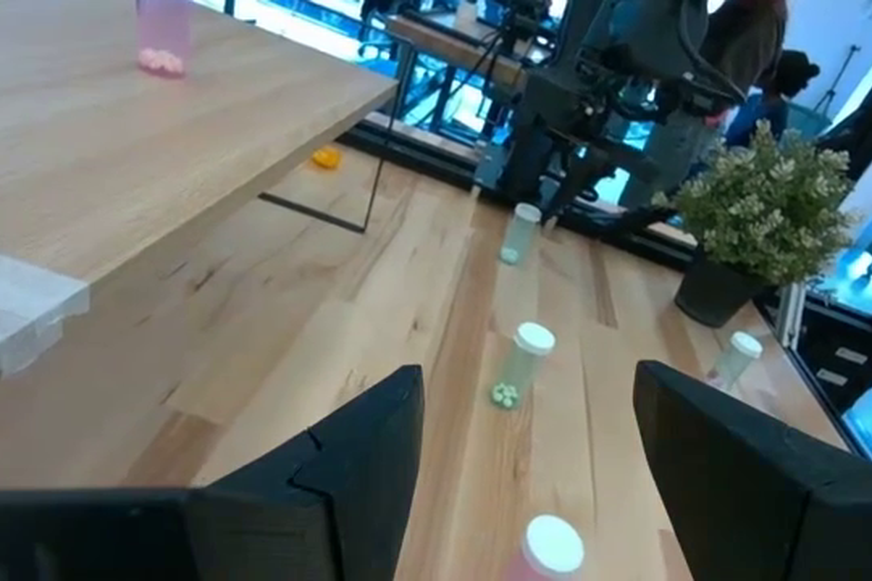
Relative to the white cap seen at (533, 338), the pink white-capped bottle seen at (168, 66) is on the left in the image.
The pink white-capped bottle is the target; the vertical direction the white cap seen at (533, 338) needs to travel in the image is up.
